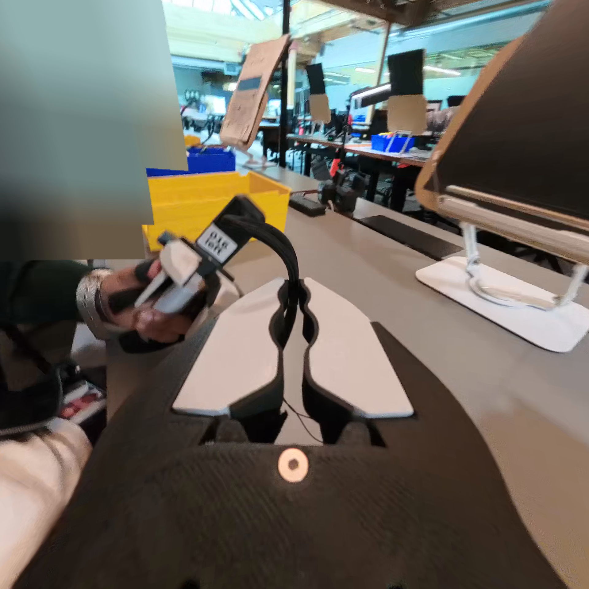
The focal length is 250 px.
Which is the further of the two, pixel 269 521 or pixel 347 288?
pixel 347 288

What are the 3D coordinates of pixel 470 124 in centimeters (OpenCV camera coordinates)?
(25.0, -24.2, 35.1)

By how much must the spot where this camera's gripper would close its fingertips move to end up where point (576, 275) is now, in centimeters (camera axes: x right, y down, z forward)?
(35.0, -1.7, 16.1)

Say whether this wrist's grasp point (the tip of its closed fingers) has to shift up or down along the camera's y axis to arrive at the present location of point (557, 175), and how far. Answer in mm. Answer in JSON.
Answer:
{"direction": "up", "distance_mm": 126}

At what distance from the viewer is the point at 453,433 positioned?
60mm

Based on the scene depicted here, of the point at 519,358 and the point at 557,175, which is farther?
the point at 519,358

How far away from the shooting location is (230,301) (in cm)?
19.5

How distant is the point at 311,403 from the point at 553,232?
13.80 inches

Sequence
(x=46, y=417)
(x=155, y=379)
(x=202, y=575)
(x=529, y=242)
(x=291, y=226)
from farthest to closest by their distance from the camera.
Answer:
(x=291, y=226) > (x=529, y=242) > (x=46, y=417) > (x=155, y=379) > (x=202, y=575)

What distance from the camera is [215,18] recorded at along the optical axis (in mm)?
4708

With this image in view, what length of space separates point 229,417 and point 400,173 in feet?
7.658

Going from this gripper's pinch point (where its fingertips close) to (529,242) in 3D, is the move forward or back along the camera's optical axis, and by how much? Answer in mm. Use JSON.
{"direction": "forward", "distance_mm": 152}

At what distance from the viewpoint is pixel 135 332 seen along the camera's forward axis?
30.4 centimetres

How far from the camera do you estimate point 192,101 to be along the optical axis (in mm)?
4728

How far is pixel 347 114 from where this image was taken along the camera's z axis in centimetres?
206.4

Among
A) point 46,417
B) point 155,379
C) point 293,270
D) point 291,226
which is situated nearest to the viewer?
point 155,379

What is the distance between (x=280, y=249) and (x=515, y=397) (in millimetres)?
316

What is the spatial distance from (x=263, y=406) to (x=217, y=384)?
0.015 meters

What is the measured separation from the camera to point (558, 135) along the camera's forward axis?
28.0cm

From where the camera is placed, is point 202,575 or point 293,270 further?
point 293,270

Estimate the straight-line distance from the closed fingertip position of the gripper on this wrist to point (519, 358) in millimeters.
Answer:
339

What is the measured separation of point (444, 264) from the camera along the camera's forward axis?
0.495 m

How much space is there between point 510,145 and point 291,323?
1.262 feet

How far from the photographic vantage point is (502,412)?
0.826 ft

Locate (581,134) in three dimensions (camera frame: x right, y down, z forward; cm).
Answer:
(31.0, -17.3, 26.7)

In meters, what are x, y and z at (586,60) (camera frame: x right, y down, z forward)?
(0.324, -0.259, 0.274)

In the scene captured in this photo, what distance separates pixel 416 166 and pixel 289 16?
48.03 inches
